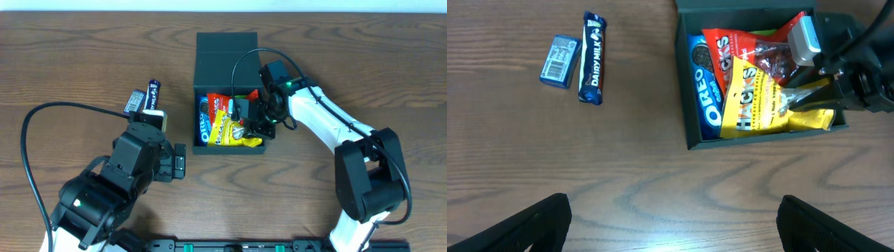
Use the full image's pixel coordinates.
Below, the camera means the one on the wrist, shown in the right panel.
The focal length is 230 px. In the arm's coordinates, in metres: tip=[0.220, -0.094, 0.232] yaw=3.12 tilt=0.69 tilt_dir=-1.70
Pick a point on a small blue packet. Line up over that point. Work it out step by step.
Small blue packet: pixel (561, 62)
Spot straight below the gripper: (656, 187)
Error right in the picture ≈ -0.147 m
Error up in the picture ≈ 0.179 m
Picture right, in the arm's axes = (cos(yaw), sin(yaw)) = (cos(3.12), sin(3.12)) = (-1.000, 0.022)
Picture up, in the arm's axes = (-sin(yaw), cos(yaw)) = (-0.022, -1.000)
Move = error right × picture right + error up × picture up = -0.147 × (-1.000, 0.022) + 0.179 × (-0.022, -1.000) = (0.143, -0.182) m
Goal = tip + move = (0.220, -0.094) + (0.143, -0.182) = (0.363, -0.276) m
Length of the move = √(0.143² + (-0.182)²) = 0.231 m
Already lined up (within 0.02 m)? 0.231 ≥ 0.02, so no
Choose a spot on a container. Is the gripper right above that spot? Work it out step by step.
Container: pixel (689, 105)
Spot straight below the gripper: (656, 187)
Error right in the picture ≈ 0.042 m
Error up in the picture ≈ 0.111 m
Picture right, in the arm's axes = (cos(yaw), sin(yaw)) = (cos(3.12), sin(3.12)) = (-1.000, 0.022)
Picture up, in the arm's axes = (-sin(yaw), cos(yaw)) = (-0.022, -1.000)
Move = error right × picture right + error up × picture up = 0.042 × (-1.000, 0.022) + 0.111 × (-0.022, -1.000) = (-0.044, -0.110) m
Goal = tip + move = (0.220, -0.094) + (-0.044, -0.110) = (0.176, -0.204) m
Length of the move = √((-0.044)² + (-0.110)²) = 0.118 m
Lined up (within 0.02 m)? 0.118 ≥ 0.02, so no
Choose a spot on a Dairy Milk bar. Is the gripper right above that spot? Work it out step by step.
Dairy Milk bar: pixel (592, 57)
Spot straight below the gripper: (656, 187)
Error right in the picture ≈ -0.101 m
Error up in the picture ≈ 0.188 m
Picture right, in the arm's axes = (cos(yaw), sin(yaw)) = (cos(3.12), sin(3.12)) = (-1.000, 0.022)
Picture up, in the arm's axes = (-sin(yaw), cos(yaw)) = (-0.022, -1.000)
Move = error right × picture right + error up × picture up = -0.101 × (-1.000, 0.022) + 0.188 × (-0.022, -1.000) = (0.097, -0.190) m
Goal = tip + move = (0.220, -0.094) + (0.097, -0.190) = (0.317, -0.284) m
Length of the move = √(0.097² + (-0.190)²) = 0.213 m
Lined up (within 0.02 m)? 0.213 ≥ 0.02, so no
